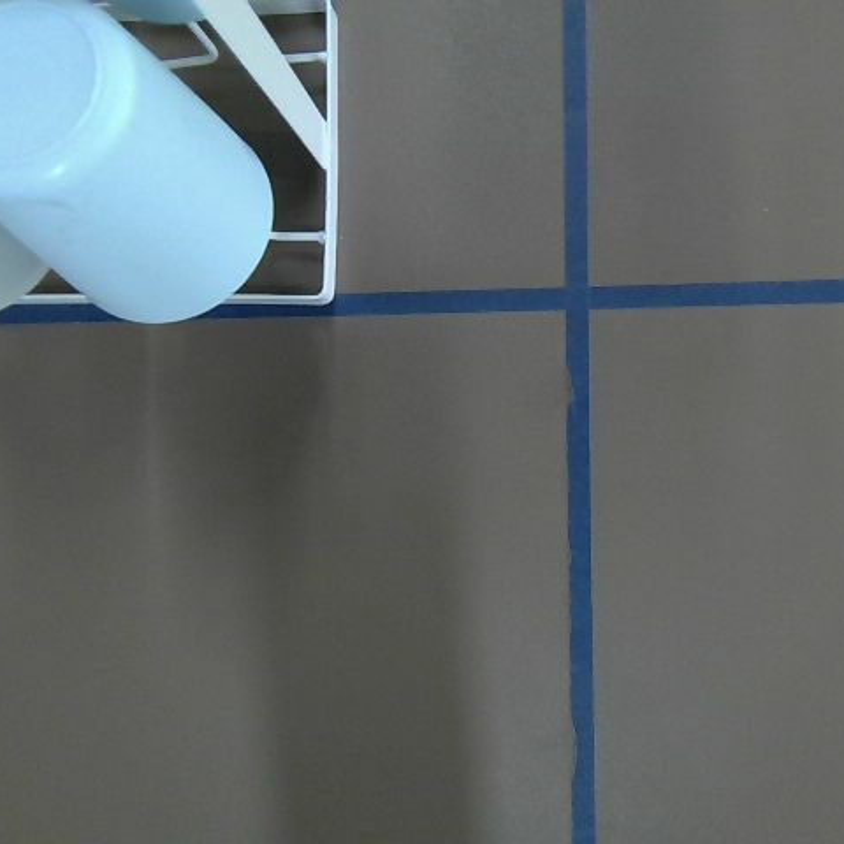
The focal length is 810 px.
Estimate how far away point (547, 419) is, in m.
0.347
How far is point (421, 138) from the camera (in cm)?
35.3
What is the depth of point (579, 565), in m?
0.346
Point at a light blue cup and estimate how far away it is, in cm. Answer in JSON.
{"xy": [53, 115], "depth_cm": 19.9}
